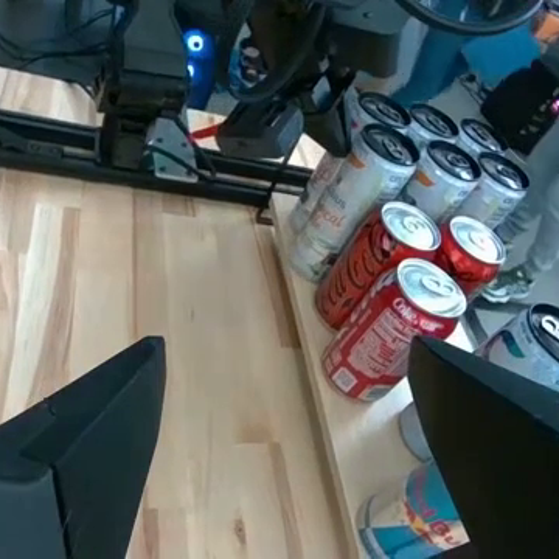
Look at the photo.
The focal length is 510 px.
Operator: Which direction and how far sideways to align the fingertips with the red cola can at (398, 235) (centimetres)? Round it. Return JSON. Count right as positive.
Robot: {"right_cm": 10}
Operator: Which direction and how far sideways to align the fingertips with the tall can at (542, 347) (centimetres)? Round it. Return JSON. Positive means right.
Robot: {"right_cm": 17}
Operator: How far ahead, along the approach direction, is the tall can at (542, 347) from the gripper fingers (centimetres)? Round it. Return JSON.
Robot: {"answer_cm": 19}
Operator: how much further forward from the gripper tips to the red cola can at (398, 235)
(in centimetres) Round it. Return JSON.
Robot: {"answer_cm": 29}
